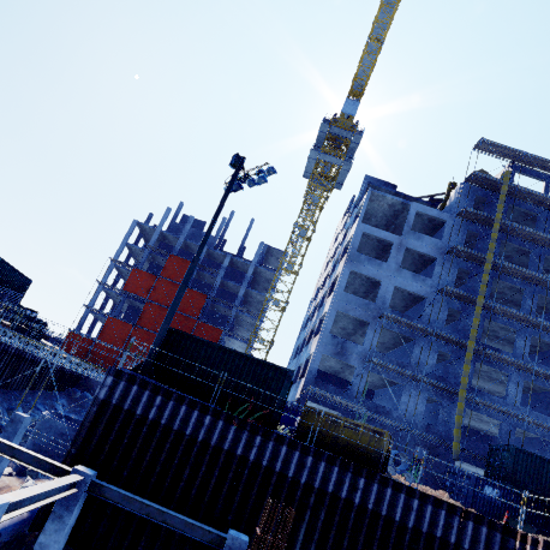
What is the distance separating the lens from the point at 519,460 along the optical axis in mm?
24885

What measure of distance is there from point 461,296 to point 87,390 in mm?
37814

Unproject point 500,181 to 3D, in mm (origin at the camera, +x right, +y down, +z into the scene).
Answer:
(20205, -8142, 37859)

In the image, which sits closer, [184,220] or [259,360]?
[259,360]

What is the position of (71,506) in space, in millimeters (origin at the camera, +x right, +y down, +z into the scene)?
(-5871, 6673, 9990)

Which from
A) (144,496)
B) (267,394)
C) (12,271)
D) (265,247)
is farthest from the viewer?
(265,247)

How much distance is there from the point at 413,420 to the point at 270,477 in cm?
2051

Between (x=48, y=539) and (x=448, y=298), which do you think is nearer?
(x=48, y=539)

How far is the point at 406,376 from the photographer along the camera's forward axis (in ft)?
102

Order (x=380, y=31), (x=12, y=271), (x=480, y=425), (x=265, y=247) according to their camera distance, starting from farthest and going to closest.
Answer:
(x=265, y=247), (x=380, y=31), (x=480, y=425), (x=12, y=271)

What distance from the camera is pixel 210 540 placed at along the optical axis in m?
10.3

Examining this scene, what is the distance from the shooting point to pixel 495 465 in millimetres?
25913

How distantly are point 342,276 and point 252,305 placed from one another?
3225cm

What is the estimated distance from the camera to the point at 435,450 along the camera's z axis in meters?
29.3

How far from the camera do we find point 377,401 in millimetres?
36446

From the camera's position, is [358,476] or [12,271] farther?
[12,271]

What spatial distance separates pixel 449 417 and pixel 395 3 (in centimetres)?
4323

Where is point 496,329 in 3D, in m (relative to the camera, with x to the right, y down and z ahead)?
(19.83, 5.16, 36.20)

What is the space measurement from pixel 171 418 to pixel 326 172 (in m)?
43.4

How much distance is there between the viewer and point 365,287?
3760 cm

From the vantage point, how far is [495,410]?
100 ft

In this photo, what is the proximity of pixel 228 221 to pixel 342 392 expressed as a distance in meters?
47.4

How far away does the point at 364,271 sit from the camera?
34501mm
